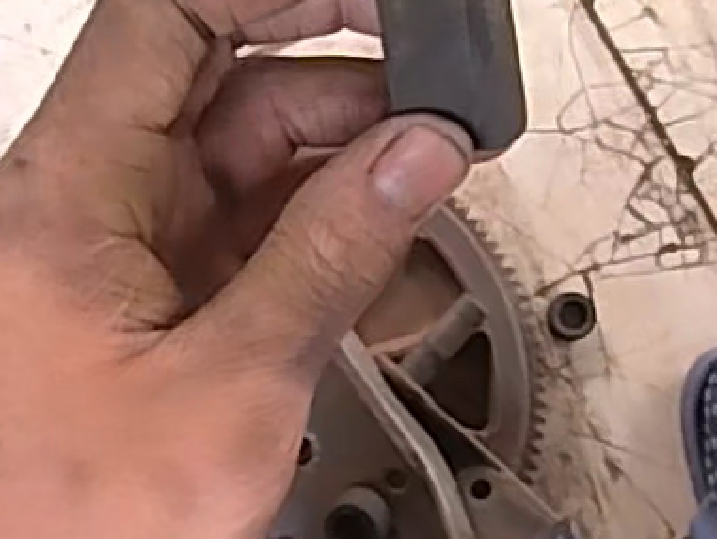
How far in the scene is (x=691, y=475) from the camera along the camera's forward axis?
0.709 meters

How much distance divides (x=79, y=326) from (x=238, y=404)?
2.7cm

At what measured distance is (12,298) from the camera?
0.579ft

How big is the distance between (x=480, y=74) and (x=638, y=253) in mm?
600

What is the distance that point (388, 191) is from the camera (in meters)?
0.180

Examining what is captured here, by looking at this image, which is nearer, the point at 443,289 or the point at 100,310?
the point at 100,310

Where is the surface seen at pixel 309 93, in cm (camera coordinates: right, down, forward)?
(-0.9, -3.3, 21.6)

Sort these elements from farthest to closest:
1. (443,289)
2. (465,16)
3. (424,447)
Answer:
(443,289) > (424,447) > (465,16)

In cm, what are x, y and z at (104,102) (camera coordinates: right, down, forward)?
(-4.0, -2.6, 18.0)

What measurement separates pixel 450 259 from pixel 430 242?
16 mm

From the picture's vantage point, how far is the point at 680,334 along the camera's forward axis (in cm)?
74.2

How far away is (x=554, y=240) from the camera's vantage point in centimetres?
74.5

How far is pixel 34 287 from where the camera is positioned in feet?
0.577

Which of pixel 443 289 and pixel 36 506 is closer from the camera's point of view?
pixel 36 506

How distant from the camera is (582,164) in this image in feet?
2.474

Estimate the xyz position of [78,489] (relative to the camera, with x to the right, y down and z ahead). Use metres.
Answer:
(-0.042, 0.033, 0.175)

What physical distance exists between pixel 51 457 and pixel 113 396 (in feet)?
0.043

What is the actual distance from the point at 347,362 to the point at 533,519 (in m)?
0.141

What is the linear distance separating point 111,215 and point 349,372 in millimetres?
431

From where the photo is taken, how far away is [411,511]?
621mm

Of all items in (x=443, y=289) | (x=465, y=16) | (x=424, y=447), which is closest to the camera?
(x=465, y=16)

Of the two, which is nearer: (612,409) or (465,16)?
(465,16)

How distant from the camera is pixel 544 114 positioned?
2.475 ft
